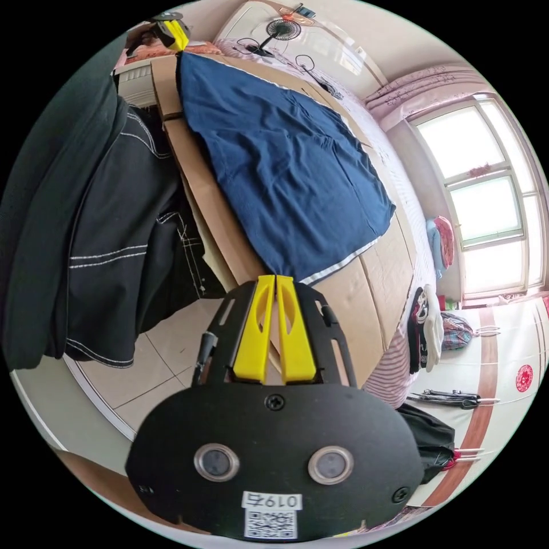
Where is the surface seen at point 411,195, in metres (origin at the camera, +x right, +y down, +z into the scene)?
(1.336, -0.831, 1.129)

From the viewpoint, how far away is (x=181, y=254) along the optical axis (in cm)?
17.3

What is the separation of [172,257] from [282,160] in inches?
9.12

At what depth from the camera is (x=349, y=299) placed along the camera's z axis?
286 millimetres

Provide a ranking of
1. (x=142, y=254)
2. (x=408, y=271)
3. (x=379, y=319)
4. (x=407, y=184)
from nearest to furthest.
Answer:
1. (x=142, y=254)
2. (x=379, y=319)
3. (x=408, y=271)
4. (x=407, y=184)

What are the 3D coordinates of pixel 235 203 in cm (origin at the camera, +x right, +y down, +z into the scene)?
(-5.2, -9.7, 18.6)

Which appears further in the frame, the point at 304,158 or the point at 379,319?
the point at 379,319

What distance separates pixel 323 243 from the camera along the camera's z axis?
0.847 feet

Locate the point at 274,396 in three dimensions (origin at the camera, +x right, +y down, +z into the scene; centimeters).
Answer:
(-0.1, 4.0, 4.7)

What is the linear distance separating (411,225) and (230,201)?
1201mm

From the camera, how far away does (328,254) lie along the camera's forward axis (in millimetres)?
262

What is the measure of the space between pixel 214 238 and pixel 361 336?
334 millimetres

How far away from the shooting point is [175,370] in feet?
2.036

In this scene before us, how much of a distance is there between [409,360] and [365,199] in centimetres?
77.0

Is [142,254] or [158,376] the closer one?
[142,254]

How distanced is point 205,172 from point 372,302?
1.328 ft

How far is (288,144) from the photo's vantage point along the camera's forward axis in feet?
0.796

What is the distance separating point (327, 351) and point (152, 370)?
91.4 centimetres

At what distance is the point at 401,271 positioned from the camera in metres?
0.493

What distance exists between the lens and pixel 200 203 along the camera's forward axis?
0.550ft

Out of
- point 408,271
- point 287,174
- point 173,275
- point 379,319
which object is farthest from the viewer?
point 408,271

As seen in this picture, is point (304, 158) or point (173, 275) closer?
point (173, 275)

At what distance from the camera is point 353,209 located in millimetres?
325
